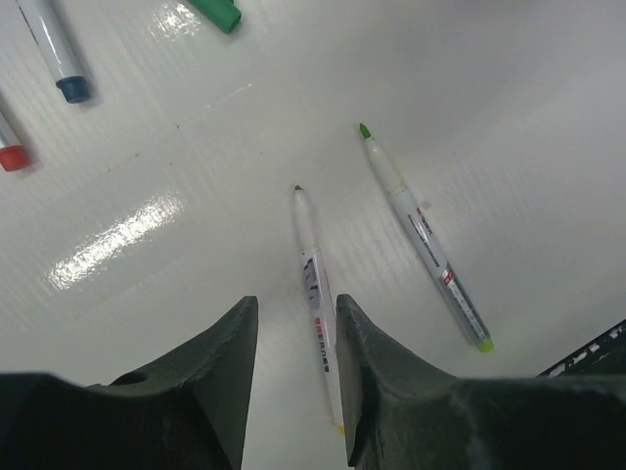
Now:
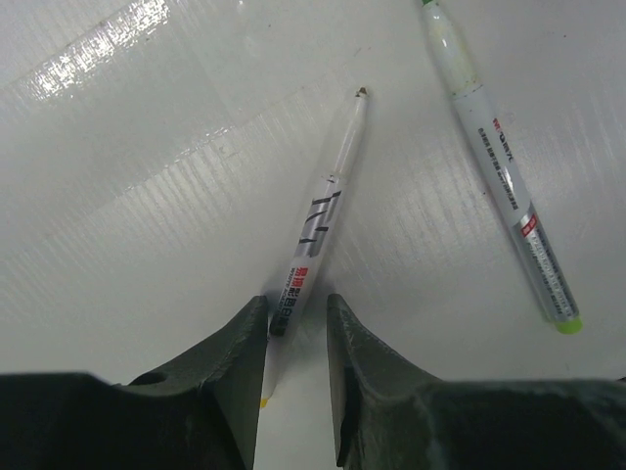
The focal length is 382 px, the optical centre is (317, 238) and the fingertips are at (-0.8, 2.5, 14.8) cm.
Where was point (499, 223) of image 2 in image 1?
[428, 276]
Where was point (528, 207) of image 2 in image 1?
[446, 264]
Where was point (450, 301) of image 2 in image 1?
[402, 335]
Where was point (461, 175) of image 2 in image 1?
[399, 245]
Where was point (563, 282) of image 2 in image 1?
[476, 314]
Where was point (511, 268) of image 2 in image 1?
[440, 308]
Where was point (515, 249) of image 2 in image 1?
[442, 294]
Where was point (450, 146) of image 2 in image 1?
[389, 225]
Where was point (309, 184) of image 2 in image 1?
[299, 258]
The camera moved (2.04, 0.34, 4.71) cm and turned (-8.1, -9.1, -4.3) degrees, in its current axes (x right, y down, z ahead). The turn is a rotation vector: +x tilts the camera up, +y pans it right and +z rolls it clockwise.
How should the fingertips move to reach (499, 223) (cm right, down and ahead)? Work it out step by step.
Same point in image 1: (428, 276)
Lens distortion: small, but the parallax is too slight for a reliable depth
Depth by eye ≈ 13.7 cm
Right of the camera = (x - centre x) × depth / focal length = (499 - 317) × 13.7 / 382 = 6.5 cm
Down from the camera = (y - centre y) × depth / focal length = (223 - 238) × 13.7 / 382 = -0.5 cm
Offset = (right, down, depth) - fingertips = (6.5, -0.5, 13.7) - (-0.8, 2.5, 14.8) = (7.3, -3.0, -1.1) cm
Would the fingertips close on that exact spot? no
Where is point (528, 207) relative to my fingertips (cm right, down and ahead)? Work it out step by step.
Same point in image 1: (446, 264)
Lens distortion: small
Without the rotation = (446, 264) rotated by (8.1, 9.1, 4.3) degrees = (517, 222)
Shift in y = 222 - 207 = 15 px
Pixels from centre = 222 - 238 = -16 px
Depth = (focal length × move down - pixels from centre × move ahead) / shift = (382 × 0.34 - (-16) × 4.71) / 15 = (129.88 - (-75.36)) / 15 = 205.24 / 15 = 13.7 cm
Right of the camera = (x - centre x) × depth / focal length = (528 - 317) × 13.7 / 382 = 7.6 cm
Down from the camera = (y - centre y) × depth / focal length = (207 - 238) × 13.7 / 382 = -1.1 cm
Offset = (right, down, depth) - fingertips = (7.6, -1.1, 13.7) - (-0.8, 2.5, 14.8) = (8.4, -3.6, -1.1) cm
Would the fingertips close on that exact spot? no
